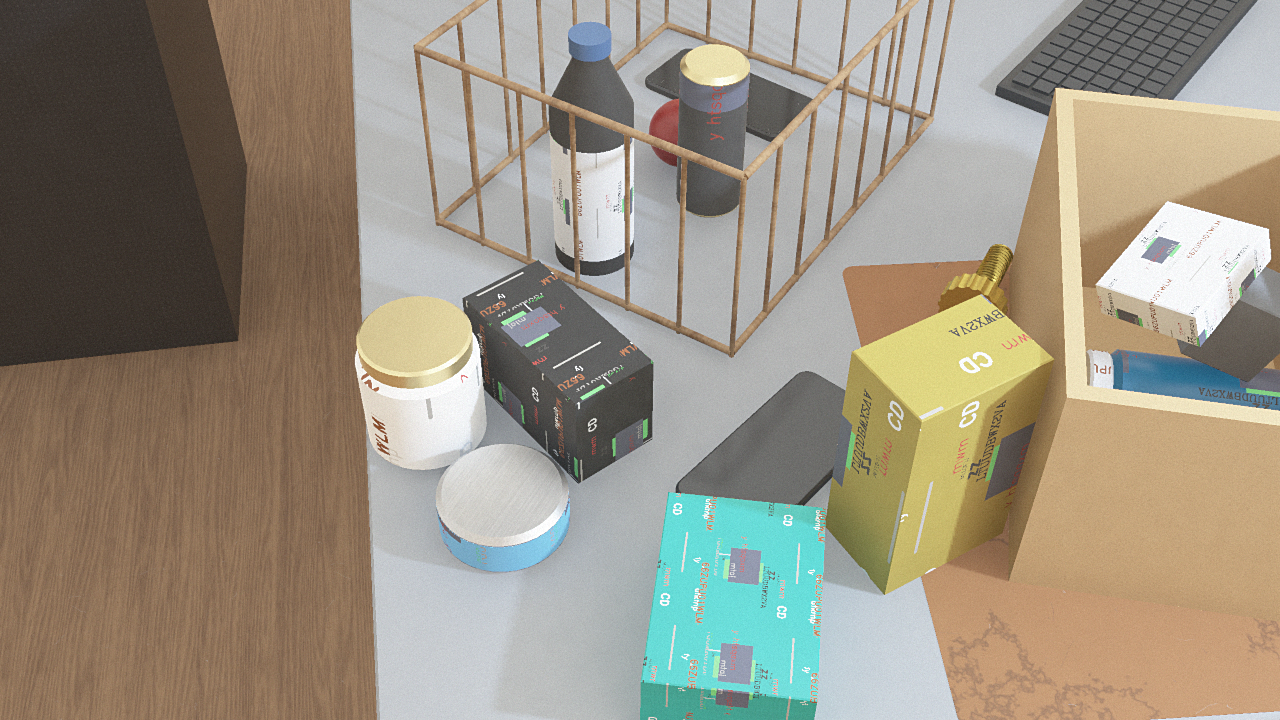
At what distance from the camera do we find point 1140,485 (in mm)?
822

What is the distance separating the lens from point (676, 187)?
1.164 metres

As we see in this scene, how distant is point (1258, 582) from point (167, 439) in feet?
5.132

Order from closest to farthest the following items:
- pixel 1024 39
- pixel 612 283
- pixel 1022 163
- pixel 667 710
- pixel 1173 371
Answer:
pixel 667 710, pixel 1173 371, pixel 612 283, pixel 1022 163, pixel 1024 39

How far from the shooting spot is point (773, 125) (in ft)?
4.043

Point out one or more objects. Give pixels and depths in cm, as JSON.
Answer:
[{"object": "box", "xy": [933, 440], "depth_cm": 80.2}]

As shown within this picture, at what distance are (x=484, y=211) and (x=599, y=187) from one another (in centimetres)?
15.1

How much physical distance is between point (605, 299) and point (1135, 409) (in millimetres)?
430

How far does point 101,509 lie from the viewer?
1.938 m

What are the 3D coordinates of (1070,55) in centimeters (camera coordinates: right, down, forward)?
(39.0, -27.6, 129.5)

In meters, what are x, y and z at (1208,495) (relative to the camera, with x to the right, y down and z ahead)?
(0.325, 0.078, 0.818)

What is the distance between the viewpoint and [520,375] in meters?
0.954

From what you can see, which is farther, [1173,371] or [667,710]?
[1173,371]

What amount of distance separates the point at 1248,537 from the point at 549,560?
422 millimetres

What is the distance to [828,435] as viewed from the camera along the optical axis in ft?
3.217

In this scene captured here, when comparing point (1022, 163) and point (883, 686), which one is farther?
point (1022, 163)

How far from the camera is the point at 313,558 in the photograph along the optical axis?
1.882 meters

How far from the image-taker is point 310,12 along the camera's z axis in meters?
2.818
